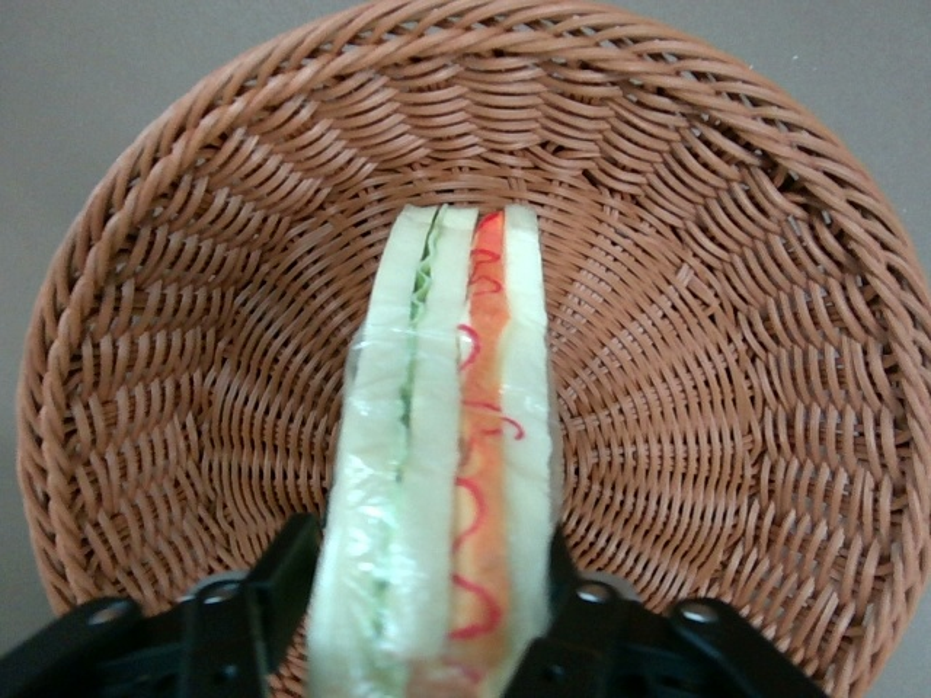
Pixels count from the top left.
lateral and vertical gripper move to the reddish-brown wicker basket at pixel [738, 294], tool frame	right: 11.0 cm and up: 6.7 cm
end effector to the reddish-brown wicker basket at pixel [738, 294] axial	5.2 cm
